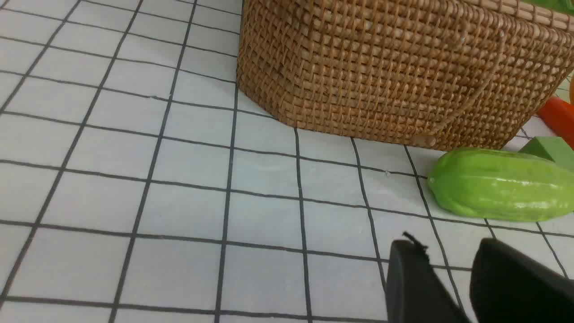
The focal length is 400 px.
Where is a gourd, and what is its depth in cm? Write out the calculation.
Position in the image: (502, 184)
Edges: (498, 219), (504, 151)
Span in pixels = √((504 - 498)² + (219 - 151)²) = 68 px
Real span ≈ 4.8 cm
Depth = focal length × real span / span in pixels = 400 × 4.8 / 68 = 28.2 cm
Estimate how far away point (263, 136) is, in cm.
30.3
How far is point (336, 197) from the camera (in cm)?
28.1
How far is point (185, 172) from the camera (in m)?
0.260
